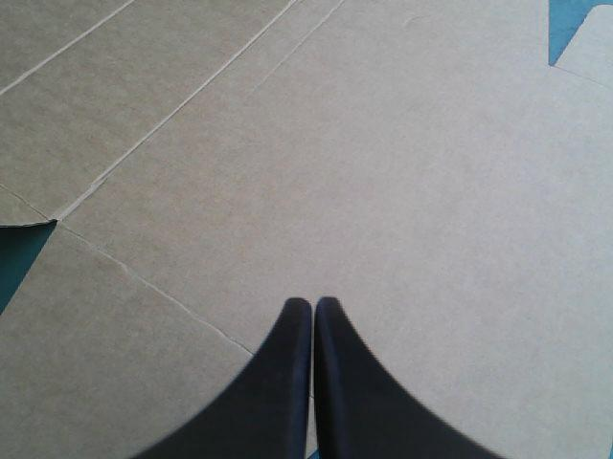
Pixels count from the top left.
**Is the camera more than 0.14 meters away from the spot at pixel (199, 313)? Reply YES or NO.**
YES

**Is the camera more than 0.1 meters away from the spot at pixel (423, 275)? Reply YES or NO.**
YES

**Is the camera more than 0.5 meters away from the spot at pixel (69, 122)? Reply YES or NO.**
NO

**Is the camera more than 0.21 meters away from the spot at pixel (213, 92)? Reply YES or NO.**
YES

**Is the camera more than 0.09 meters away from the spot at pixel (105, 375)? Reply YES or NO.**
YES

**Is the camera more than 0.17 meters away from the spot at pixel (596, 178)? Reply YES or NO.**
YES

